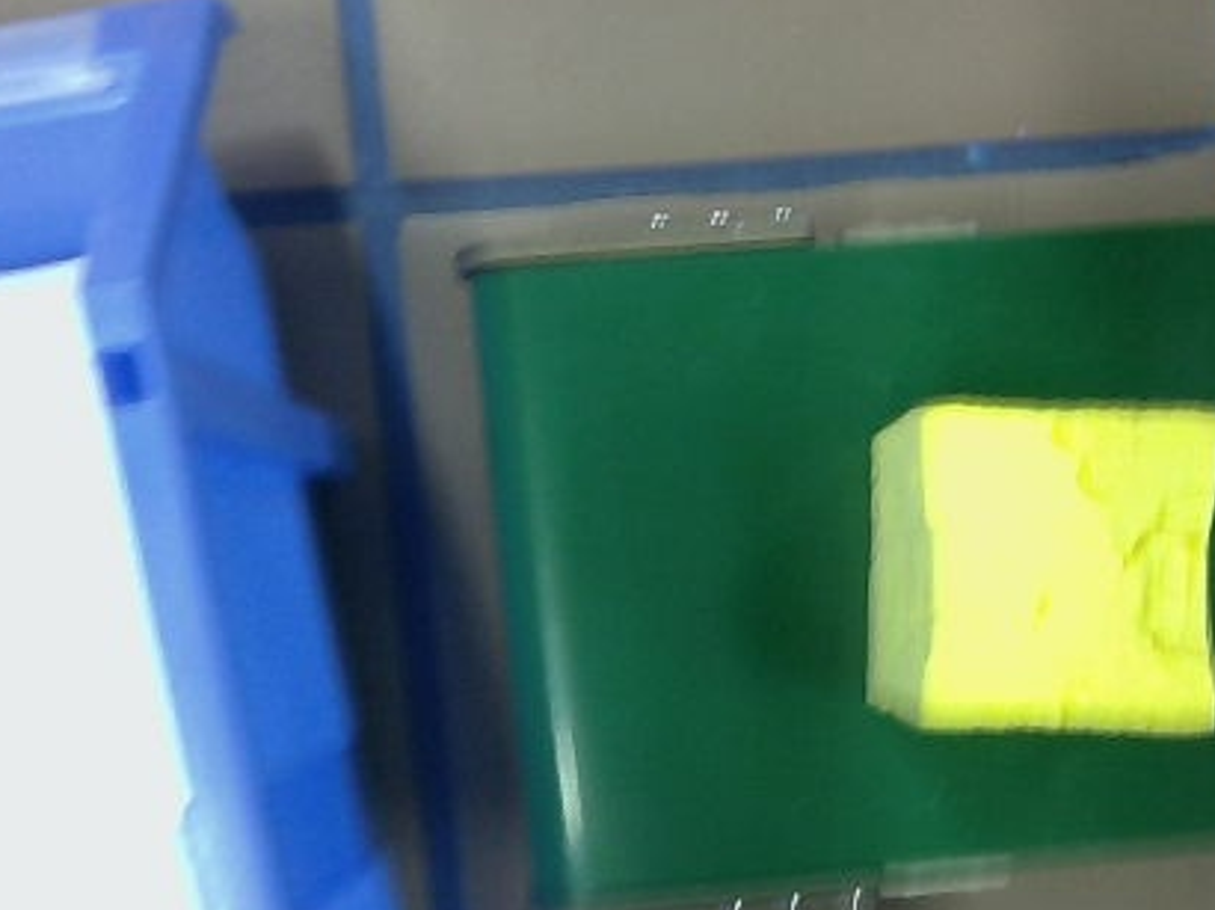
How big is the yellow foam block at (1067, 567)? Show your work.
Physical span ≈ 7.2 cm
Edges: (873, 564), (1208, 570)
Apparent span = sqrt((1208 - 873)^2 + (570 - 564)^2) = 335 px
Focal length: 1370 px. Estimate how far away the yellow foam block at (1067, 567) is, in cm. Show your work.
Depth = focal length * physical span / apparent span = 1370 * 7.2 / 335 = 29.4 cm
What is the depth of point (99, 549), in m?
0.343
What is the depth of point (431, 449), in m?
0.378
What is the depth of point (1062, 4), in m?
0.385
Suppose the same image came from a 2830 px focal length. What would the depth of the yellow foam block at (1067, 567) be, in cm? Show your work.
Depth = focal length * physical span / apparent span = 2830 * 7.2 / 335 = 60.8 cm
